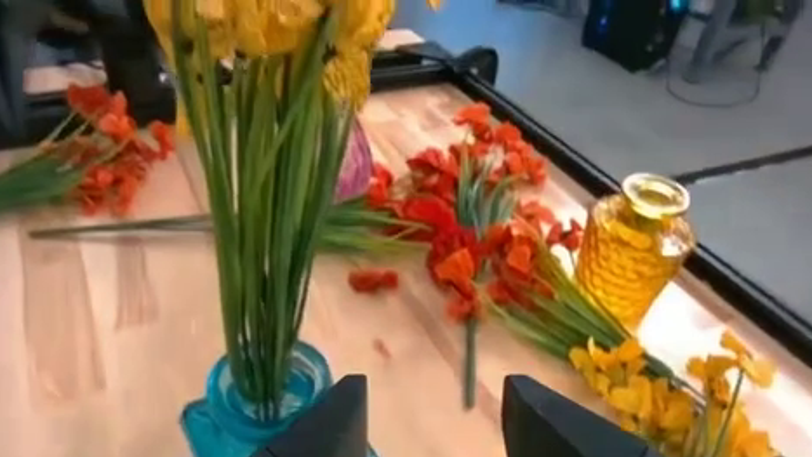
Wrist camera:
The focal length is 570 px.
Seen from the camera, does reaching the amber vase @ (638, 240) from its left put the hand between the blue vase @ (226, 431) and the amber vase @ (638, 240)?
yes

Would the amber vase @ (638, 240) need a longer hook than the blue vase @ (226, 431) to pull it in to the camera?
yes

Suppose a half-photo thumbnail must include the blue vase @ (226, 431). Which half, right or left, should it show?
left

